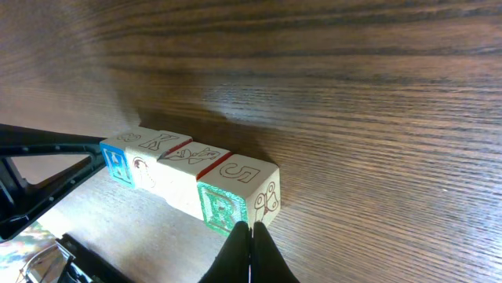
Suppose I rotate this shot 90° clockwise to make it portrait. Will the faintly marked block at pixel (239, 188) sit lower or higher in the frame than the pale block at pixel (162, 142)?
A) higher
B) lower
B
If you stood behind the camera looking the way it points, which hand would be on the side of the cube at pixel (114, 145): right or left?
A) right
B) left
B
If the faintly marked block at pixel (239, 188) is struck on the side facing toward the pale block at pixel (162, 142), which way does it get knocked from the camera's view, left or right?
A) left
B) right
B
